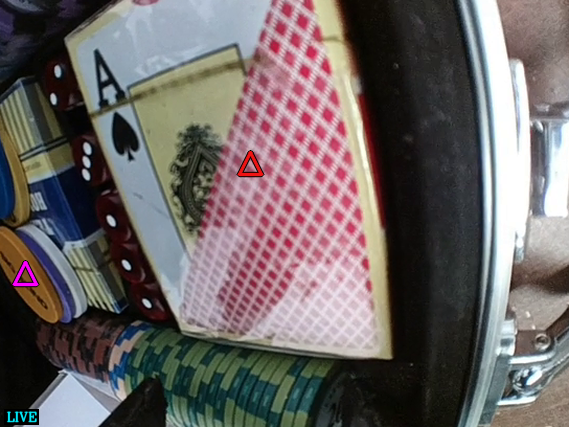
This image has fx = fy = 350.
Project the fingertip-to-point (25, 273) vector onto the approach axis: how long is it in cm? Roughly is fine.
Around 4cm.

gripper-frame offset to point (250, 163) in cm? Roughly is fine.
Left 0cm, then up 7cm, then forward 0cm.

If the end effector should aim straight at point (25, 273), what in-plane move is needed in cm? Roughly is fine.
Left 9cm, then up 1cm.

